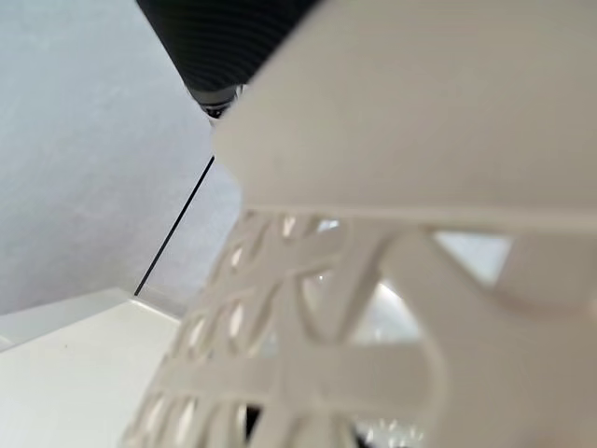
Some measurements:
(1) Depth of the point at x=199, y=87 from the viewer? In inches, please.
Solution: 3.0
(2) Please identify which of the point at x=252, y=19 and the point at x=44, y=277 is nearest the camera.
Solution: point at x=252, y=19
(3) Work out how far the point at x=153, y=297 is from the camera's viewpoint. In inches, please.
Solution: 18.5
(4) Verify: the point at x=25, y=283 has smaller depth from the camera than the point at x=198, y=35.
Solution: Nope
(5) Next, the distance between the point at x=193, y=47 and the point at x=153, y=297. In inches, please.
Solution: 19.1
(6) What's the depth of the point at x=193, y=47 in this frame? In inches, please.
Solution: 2.4
(7) Between the point at x=252, y=19 and the point at x=25, y=283, what's the distance? In inches, please.
Solution: 21.7
